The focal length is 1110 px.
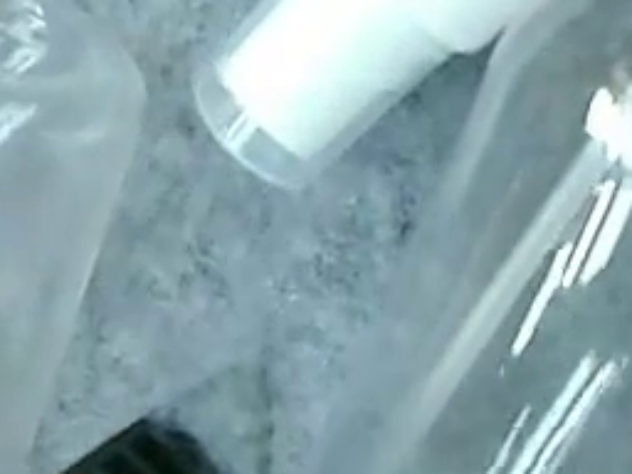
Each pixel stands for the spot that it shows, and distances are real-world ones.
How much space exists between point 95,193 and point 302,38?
0.145ft

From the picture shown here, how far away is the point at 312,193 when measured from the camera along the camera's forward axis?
0.457 ft

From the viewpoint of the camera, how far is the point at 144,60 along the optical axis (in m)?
0.138

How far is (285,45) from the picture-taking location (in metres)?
0.118

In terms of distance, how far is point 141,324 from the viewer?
0.154 meters

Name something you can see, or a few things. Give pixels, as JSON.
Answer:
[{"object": "clear bottle", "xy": [603, 354]}]

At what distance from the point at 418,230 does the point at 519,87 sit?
2.2cm

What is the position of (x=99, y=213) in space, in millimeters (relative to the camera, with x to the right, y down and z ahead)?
(-29, -3, 148)

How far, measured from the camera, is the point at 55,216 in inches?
5.92

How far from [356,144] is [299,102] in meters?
0.017

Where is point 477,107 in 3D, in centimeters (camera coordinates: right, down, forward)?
(1.9, -1.5, 12.9)

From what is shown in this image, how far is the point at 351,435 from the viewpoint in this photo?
0.151 meters

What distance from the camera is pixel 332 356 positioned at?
0.148 metres

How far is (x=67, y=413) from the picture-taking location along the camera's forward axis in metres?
0.164

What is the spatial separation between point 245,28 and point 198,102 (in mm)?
15
